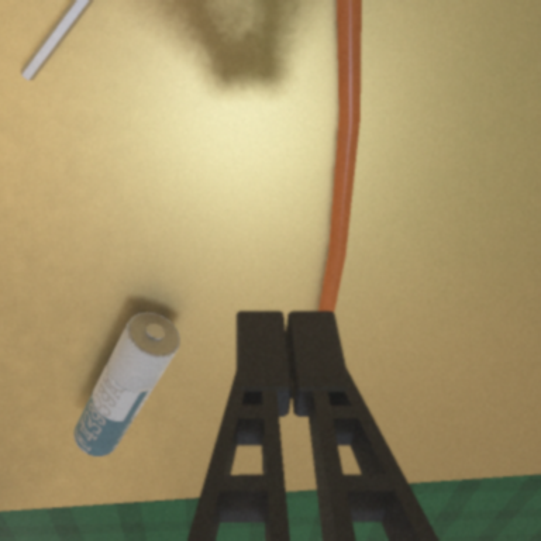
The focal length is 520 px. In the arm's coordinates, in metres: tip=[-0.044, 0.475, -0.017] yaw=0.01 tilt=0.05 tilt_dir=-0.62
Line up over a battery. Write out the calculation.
Battery: pixel (126, 382)
Spot straight below the gripper: (259, 163)
Offset right in the picture ≈ -0.042 m
Offset up in the picture ≈ -0.071 m
Picture right, in the arm's axes = (cos(yaw), sin(yaw)) = (cos(0.01), sin(0.01)) = (1.000, 0.010)
Picture up, in the arm's axes = (-sin(yaw), cos(yaw)) = (-0.010, 1.000)
Move = offset right × picture right + offset up × picture up = -0.042 × (1.000, 0.010) + (-0.071) × (-0.010, 1.000) = (-0.041, -0.071) m
New position = tip + move = (-0.044, 0.475) + (-0.041, -0.071) = (-0.085, 0.404) m
Length of the move = √((-0.041)² + (-0.071)²) = 0.082 m
Lined up before the move (within 0.02 m)? 0.082 ≥ 0.02, so no
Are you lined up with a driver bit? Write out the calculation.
Driver bit: pixel (54, 38)
Spot straight below the gripper: (259, 163)
Offset right in the picture ≈ -0.047 m
Offset up in the picture ≈ 0.032 m
Picture right, in the arm's axes = (cos(yaw), sin(yaw)) = (cos(0.01), sin(0.01)) = (1.000, 0.010)
Picture up, in the arm's axes = (-sin(yaw), cos(yaw)) = (-0.010, 1.000)
Move = offset right × picture right + offset up × picture up = -0.047 × (1.000, 0.010) + 0.032 × (-0.010, 1.000) = (-0.047, 0.032) m
New position = tip + move = (-0.044, 0.475) + (-0.047, 0.032) = (-0.091, 0.507) m
Length of the move = √((-0.047)² + 0.032²) = 0.057 m
Lined up (within 0.02 m)? 0.057 ≥ 0.02, so no
